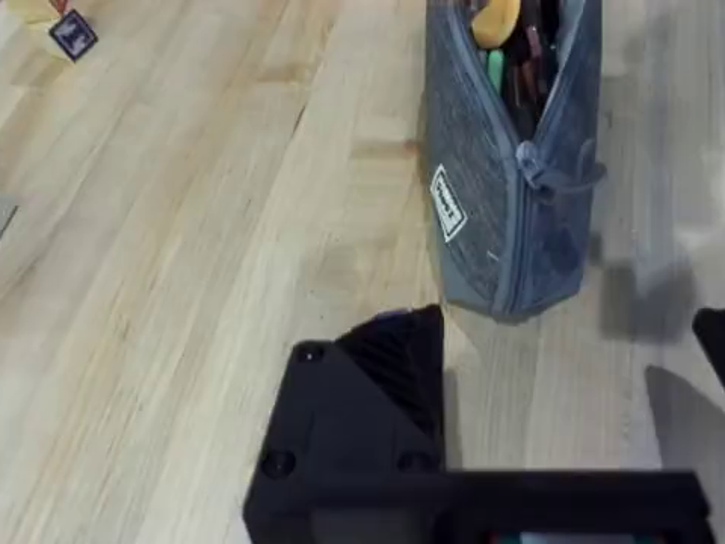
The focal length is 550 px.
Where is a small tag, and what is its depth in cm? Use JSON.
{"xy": [452, 213], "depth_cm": 28.2}
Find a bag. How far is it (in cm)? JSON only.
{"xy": [512, 186], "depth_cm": 23.9}
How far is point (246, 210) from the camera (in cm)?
35.2
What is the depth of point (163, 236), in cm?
34.9
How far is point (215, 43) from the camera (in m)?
0.428
